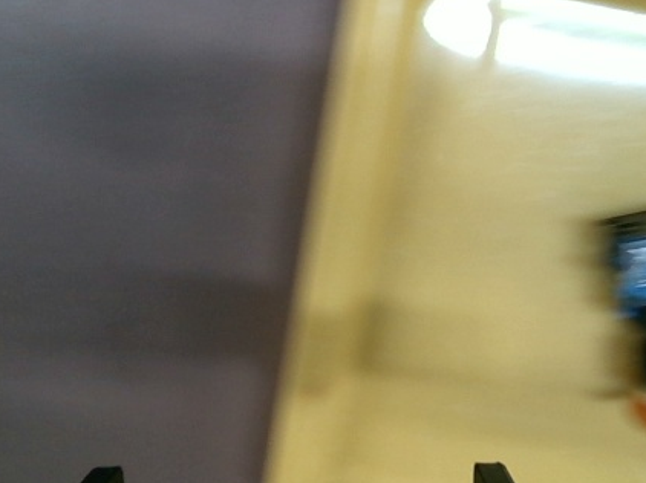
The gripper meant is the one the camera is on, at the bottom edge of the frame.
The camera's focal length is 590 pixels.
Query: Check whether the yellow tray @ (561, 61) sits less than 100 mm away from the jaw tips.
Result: no
